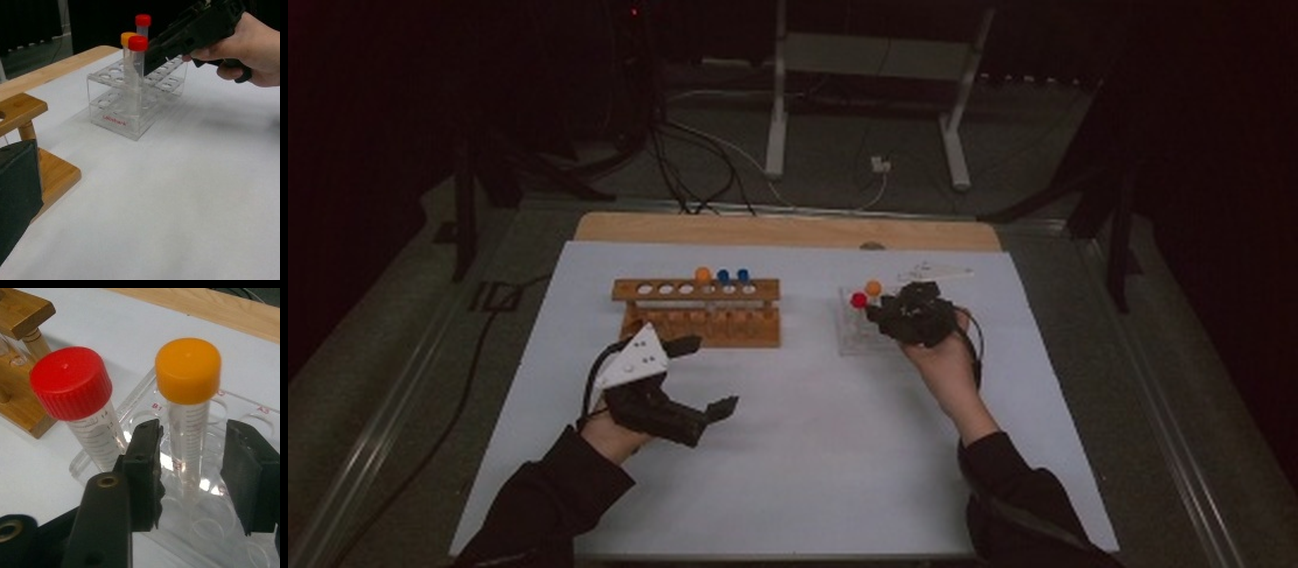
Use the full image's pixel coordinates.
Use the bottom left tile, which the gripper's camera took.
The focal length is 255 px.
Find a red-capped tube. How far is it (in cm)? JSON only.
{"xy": [73, 398], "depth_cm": 6.7}
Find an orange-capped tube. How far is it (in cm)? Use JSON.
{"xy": [188, 398], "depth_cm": 7.9}
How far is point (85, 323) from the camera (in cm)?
30.4
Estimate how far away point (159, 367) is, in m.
0.079
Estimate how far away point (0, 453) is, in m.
0.207
